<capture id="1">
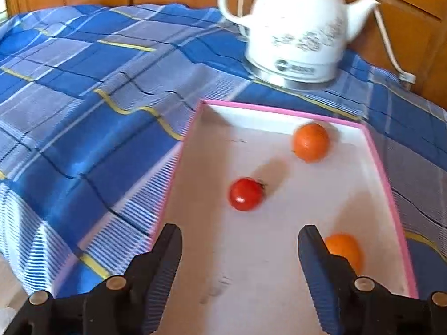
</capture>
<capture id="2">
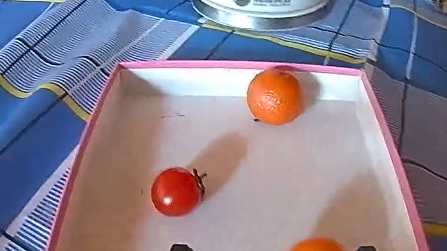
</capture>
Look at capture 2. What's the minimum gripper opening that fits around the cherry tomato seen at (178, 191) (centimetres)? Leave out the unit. 3.1
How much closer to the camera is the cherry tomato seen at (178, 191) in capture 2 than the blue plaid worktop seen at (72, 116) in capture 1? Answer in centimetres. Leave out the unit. 5.9
